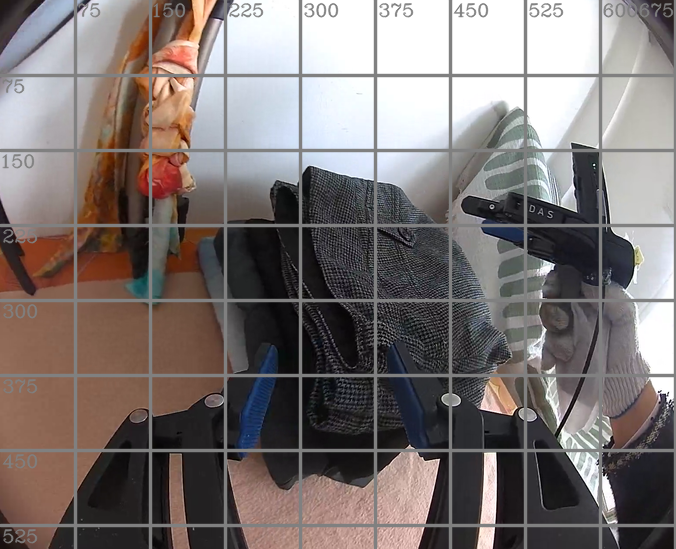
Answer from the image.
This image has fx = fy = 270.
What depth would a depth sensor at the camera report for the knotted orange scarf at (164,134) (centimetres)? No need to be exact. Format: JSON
{"answer_cm": 14}
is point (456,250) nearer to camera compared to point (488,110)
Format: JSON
{"answer": true}
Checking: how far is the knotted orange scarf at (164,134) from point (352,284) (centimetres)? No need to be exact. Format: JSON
{"answer_cm": 17}
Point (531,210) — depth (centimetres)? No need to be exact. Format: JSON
{"answer_cm": 16}
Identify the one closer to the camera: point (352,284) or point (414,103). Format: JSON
{"answer": "point (352,284)"}
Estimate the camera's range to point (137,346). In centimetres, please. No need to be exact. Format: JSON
{"answer_cm": 19}
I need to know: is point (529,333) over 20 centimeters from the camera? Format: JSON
{"answer": true}
